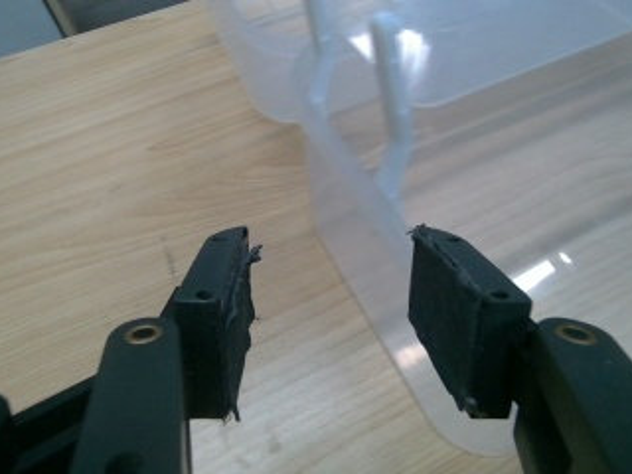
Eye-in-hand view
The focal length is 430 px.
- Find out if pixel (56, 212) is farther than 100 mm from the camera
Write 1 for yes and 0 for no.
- 1
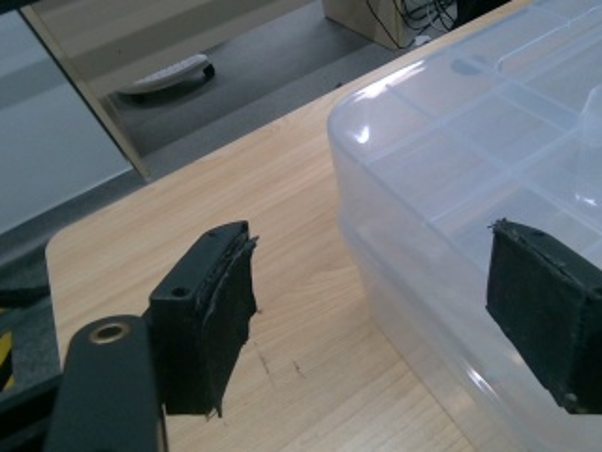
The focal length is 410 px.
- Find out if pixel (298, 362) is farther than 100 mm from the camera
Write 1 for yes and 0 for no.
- 1
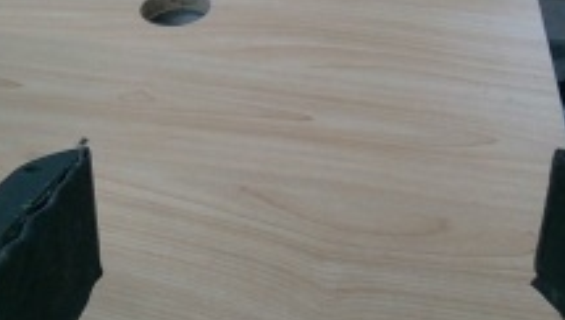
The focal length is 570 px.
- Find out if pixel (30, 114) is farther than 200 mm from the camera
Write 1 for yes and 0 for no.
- 1
